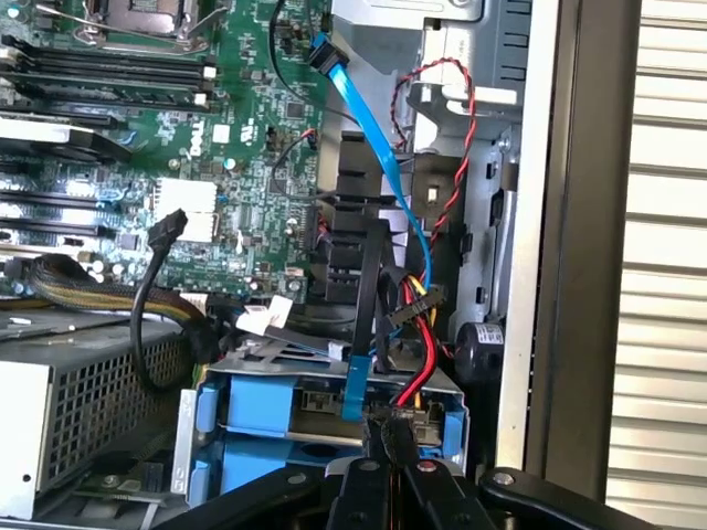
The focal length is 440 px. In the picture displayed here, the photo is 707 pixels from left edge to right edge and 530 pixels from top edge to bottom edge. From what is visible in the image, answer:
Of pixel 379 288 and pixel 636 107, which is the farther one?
pixel 636 107

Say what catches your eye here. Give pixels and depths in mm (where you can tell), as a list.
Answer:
- flat bright-blue ribbon cable (384,152)
- blue plastic bracket (261,405): 185 mm

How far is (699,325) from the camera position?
1.118ft

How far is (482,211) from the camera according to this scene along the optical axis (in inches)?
9.56

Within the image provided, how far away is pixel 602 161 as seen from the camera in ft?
0.568

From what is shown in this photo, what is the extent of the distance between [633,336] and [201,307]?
32.5 cm

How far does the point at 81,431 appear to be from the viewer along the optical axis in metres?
0.200

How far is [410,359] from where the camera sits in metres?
0.240

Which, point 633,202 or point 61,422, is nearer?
point 61,422

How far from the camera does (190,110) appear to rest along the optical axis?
326mm

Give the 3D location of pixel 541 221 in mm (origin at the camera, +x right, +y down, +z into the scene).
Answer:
(76, -20, 174)

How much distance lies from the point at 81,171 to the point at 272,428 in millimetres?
265

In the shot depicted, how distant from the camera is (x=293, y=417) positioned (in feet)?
0.618

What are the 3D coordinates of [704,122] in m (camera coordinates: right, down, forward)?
(0.283, -0.119, 0.347)

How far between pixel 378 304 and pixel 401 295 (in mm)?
24

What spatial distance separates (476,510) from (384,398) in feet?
0.372

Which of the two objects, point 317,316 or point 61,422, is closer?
point 61,422

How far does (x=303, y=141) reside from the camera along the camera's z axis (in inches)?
12.83
